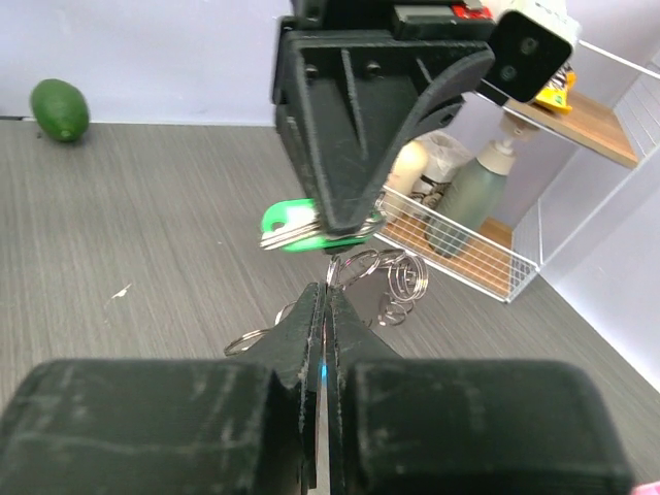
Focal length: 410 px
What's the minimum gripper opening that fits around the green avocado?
6.4 centimetres
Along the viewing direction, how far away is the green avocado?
49.2 centimetres
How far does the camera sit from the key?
15.7 centimetres
